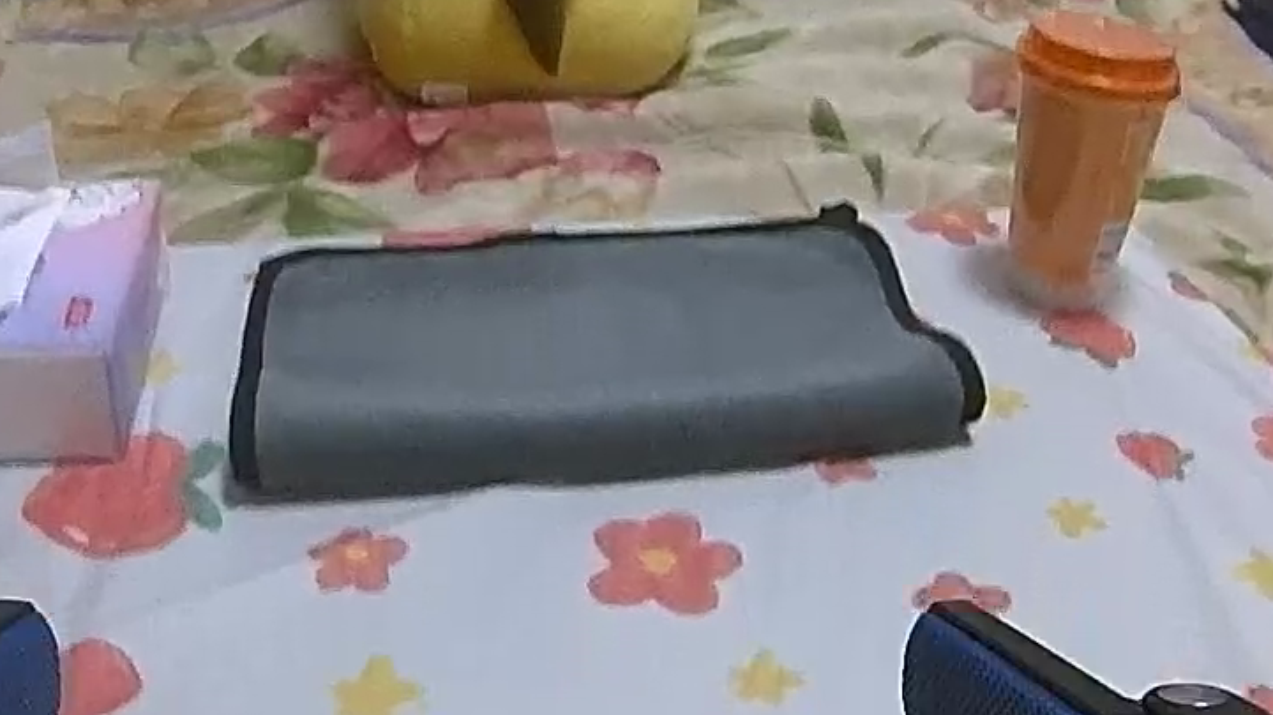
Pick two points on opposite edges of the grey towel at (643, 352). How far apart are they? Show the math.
Actual span ≈ 30.5 cm
Endpoints: (235, 383), (943, 330)
Apparent span = √((943 - 235)² + (383 - 330)²) = 710 px
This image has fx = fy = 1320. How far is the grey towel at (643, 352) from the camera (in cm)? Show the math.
Depth = focal length × actual span / apparent span = 1320 × 30.5 / 710 = 56.7 cm
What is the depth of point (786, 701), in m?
0.402
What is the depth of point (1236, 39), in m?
1.010
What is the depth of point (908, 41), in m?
0.985
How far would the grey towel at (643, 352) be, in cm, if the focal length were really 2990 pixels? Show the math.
Depth = focal length × actual span / apparent span = 2990 × 30.5 / 710 = 128.4 cm
